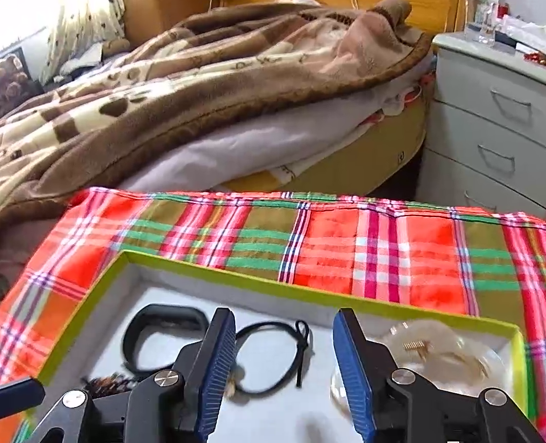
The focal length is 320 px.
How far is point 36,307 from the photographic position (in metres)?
0.223

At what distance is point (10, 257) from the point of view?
0.350 metres

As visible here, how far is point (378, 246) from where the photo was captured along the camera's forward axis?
23.0cm

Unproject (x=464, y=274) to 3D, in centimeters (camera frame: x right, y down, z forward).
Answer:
(14.2, 3.8, 20.2)

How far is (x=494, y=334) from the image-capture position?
0.143m

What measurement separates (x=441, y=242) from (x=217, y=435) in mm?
211

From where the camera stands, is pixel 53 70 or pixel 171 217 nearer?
pixel 171 217

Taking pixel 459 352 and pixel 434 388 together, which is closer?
pixel 434 388

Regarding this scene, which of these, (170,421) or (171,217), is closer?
(170,421)

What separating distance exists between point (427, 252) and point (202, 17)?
130.4 centimetres

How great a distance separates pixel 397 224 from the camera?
0.248 m

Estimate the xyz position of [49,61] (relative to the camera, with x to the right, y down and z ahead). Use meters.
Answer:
(-1.548, -1.129, 1.578)

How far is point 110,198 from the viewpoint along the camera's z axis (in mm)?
313

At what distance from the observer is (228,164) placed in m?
0.471

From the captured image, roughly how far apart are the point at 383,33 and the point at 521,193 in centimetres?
50.2

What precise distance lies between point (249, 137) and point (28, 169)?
449 mm

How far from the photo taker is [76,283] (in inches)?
9.42
